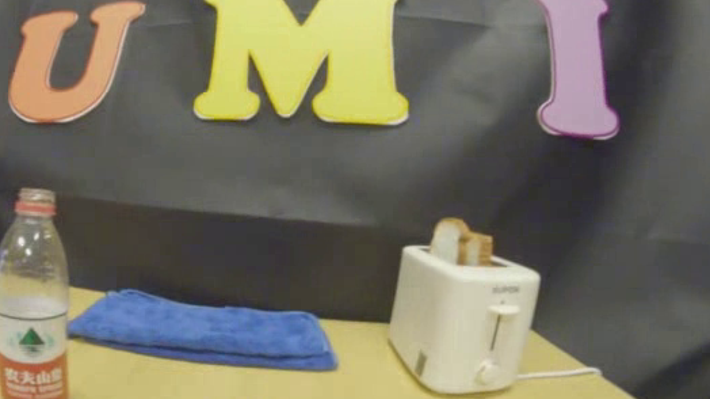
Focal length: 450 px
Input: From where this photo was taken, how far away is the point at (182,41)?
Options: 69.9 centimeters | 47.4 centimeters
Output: 69.9 centimeters
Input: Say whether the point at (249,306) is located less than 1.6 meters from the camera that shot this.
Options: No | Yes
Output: Yes
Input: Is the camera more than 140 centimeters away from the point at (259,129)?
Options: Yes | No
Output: No
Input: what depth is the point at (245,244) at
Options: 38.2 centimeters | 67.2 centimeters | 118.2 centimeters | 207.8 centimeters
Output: 67.2 centimeters
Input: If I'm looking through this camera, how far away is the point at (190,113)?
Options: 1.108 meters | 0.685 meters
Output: 0.685 meters
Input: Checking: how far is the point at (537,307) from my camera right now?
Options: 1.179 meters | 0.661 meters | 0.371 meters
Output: 0.661 meters
